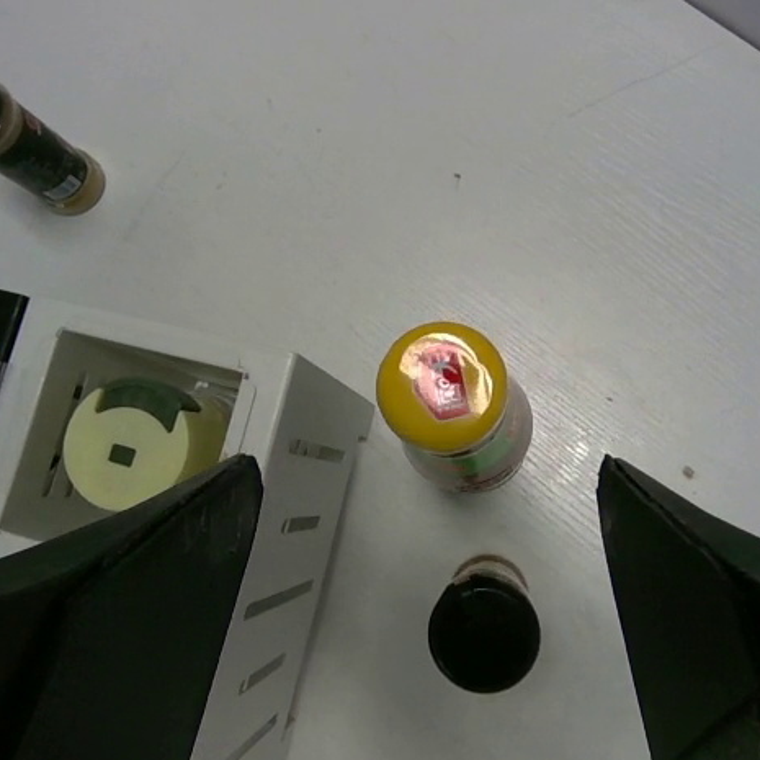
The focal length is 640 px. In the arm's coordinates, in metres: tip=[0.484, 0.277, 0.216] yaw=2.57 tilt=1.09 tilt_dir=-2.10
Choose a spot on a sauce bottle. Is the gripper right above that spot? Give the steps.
Sauce bottle: at (443, 401)
Going straight down, the gripper lands at: (468, 506)
Gap right in the picture ≈ 0.003 m
Gap up in the picture ≈ 0.019 m
Picture right, in the arm's axes = (cos(yaw), sin(yaw)) = (cos(2.57), sin(2.57)) = (-0.841, 0.541)
Picture up, in the arm's axes = (-sin(yaw), cos(yaw)) = (-0.541, -0.841)
Move = gap right × picture right + gap up × picture up = 0.003 × (-0.841, 0.541) + 0.019 × (-0.541, -0.841) = (-0.013, -0.014) m
Target = tip + move = (0.484, 0.277) + (-0.013, -0.014) = (0.471, 0.263) m
Length of the move = √((-0.013)² + (-0.014)²) = 0.019 m
Lined up (within 0.02 m)? 0.019 < 0.02, so yes
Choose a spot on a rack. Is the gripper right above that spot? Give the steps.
Rack: at (299, 523)
Going straight down, the gripper lands at: (468, 506)
Gap right in the picture ≈ -0.067 m
Gap up in the picture ≈ -0.011 m
Picture right, in the arm's axes = (cos(yaw), sin(yaw)) = (cos(2.57), sin(2.57)) = (-0.841, 0.541)
Picture up, in the arm's axes = (-sin(yaw), cos(yaw)) = (-0.541, -0.841)
Move = gap right × picture right + gap up × picture up = -0.067 × (-0.841, 0.541) + (-0.011) × (-0.541, -0.841) = (0.062, -0.027) m
Target = tip + move = (0.484, 0.277) + (0.062, -0.027) = (0.546, 0.250) m
Length of the move = √(0.062² + (-0.027)²) = 0.068 m
Lined up (within 0.02 m)? 0.068 ≥ 0.02, so no
